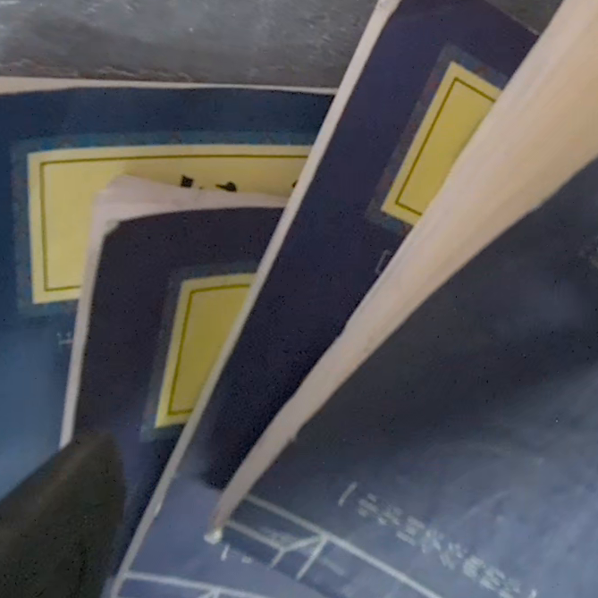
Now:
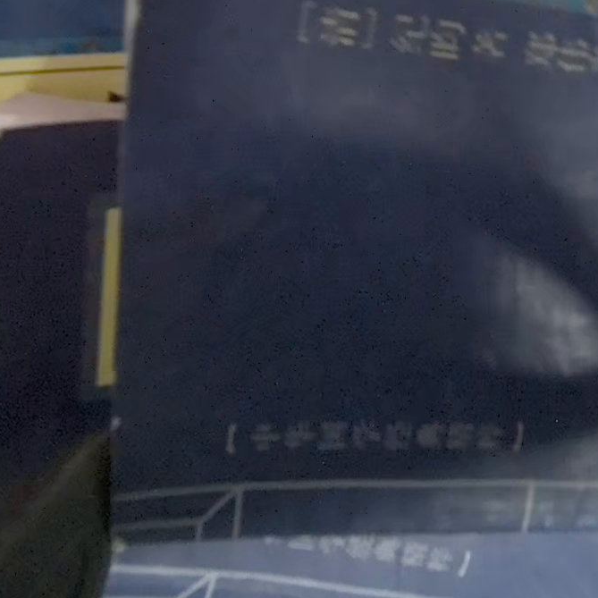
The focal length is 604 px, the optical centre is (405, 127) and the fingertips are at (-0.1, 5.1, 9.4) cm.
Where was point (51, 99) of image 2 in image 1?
[143, 182]
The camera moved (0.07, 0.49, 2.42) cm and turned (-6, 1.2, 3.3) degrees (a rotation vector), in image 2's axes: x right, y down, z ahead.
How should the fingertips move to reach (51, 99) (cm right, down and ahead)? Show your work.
In image 1: (143, 182)
Lens distortion: small
With the camera's turn undone = (143, 182) rotated by (6, -1.2, -3.3) degrees = (131, 134)
Disparity in x = 131 − 51 = 80 px
Pixels from centre = 131 − 405 = -274 px
Depth = (focal length × move right − pixels from centre × move ahead) / disparity = (604 × 0.07 − (-274) × 2.42) / 80 = (42.28 − (-663.08)) / 80 = 705.36 / 80 = 8.8 cm
Right of the camera = (x − centre x) × depth / focal length = (51 − 405) × 8.8 / 604 = -5.2 cm
Down from the camera = (y − centre y) × depth / focal length = (99 − 127) × 8.8 / 604 = -0.4 cm
From the fingertips = (right, down, depth) − fingertips = (-5.2, -0.4, 8.8) − (-0.1, 5.1, 9.4) = (-5.1, -5.5, -0.6) cm
Would closing now pinch that exact spot? no
